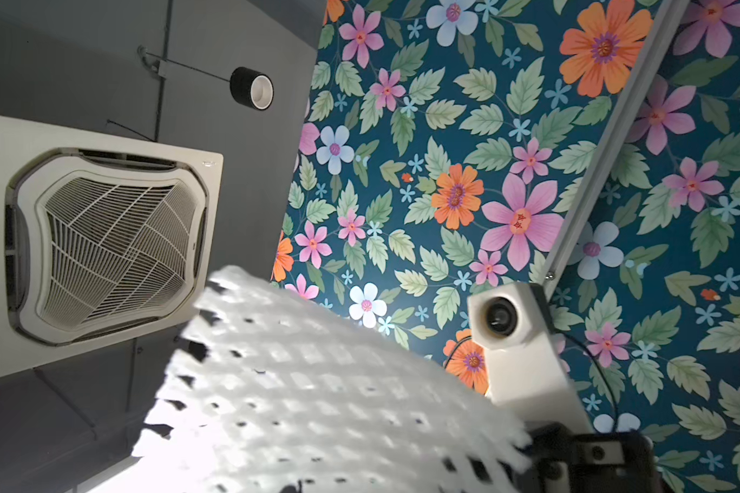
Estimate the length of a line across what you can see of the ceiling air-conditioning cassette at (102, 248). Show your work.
Physical size ~ 88.9 cm
Edge pixels: (97, 133), (107, 344)
Size in the image = sqrt((107 - 97)**2 + (344 - 133)**2) = 211 px
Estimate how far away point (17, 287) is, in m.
1.302
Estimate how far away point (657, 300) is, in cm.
55.7
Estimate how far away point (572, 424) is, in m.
0.198
